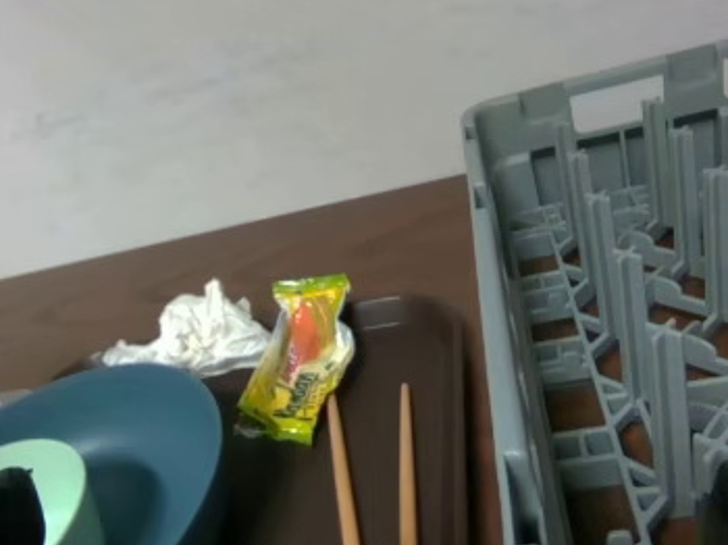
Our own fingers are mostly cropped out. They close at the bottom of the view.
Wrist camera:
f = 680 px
Query: How far away from the viewer does the white bowl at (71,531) sit in cm?
Result: 28.9 cm
Query: How far must I translate sideways so my jaws align with the white bowl in cm?
Result: left: 12.5 cm
Query: End effector frame, image vertical: up or down toward the white bowl?
Result: down
